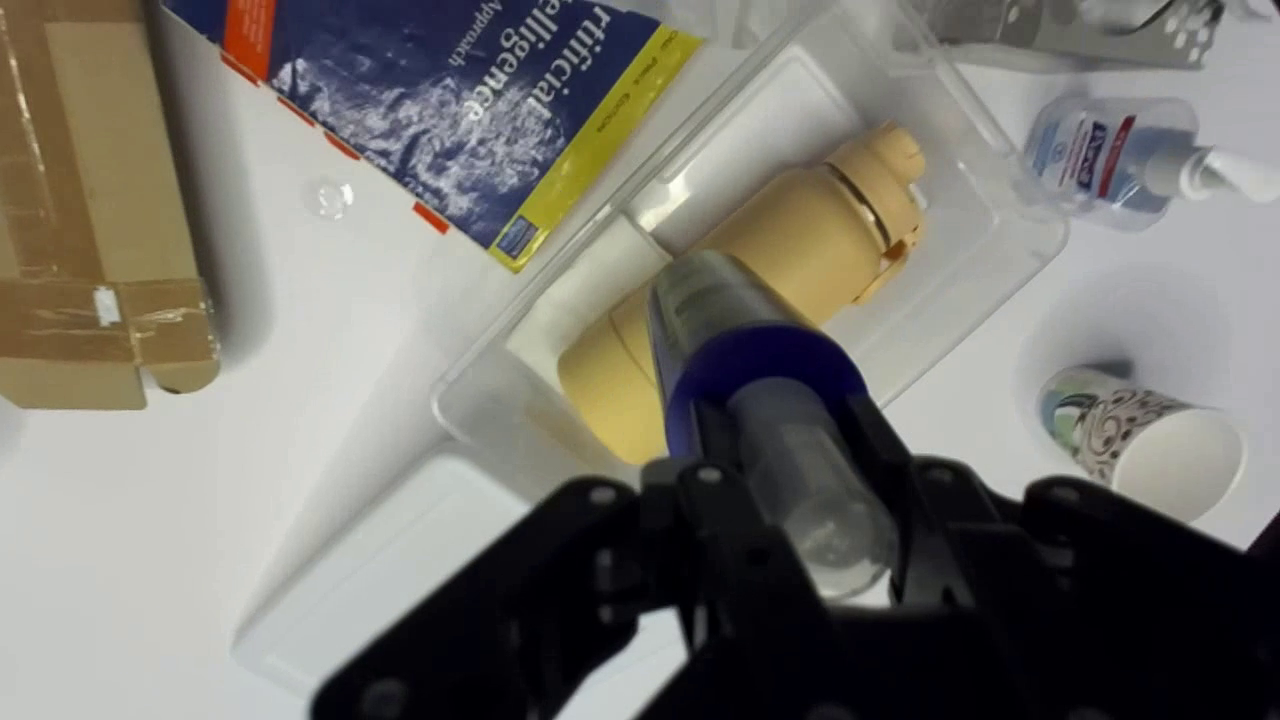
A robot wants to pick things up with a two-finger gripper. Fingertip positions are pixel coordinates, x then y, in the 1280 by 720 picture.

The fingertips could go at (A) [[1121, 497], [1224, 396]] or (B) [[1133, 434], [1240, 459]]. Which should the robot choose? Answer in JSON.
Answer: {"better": "A", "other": "finger_hits_object"}

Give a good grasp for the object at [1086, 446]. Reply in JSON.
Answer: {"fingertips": [[1117, 490], [1206, 386]]}

